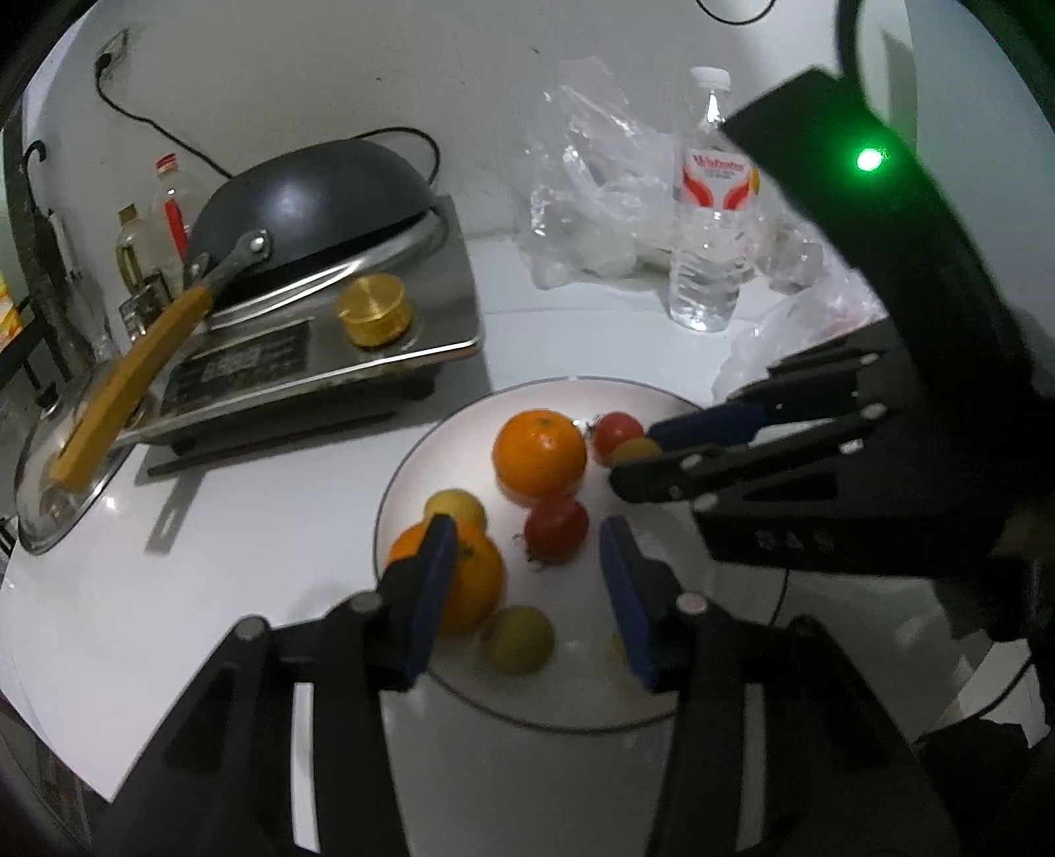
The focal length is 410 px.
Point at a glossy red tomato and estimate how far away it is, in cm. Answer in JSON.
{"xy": [554, 531], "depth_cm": 15.7}
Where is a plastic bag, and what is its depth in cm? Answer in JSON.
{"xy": [595, 174], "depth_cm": 31.9}
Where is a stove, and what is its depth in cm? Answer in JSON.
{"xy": [272, 370], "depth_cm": 20.2}
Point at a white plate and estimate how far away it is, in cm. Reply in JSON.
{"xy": [584, 691], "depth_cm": 11.8}
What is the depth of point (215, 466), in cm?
24.2
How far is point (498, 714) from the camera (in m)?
0.102
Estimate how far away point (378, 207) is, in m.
0.309
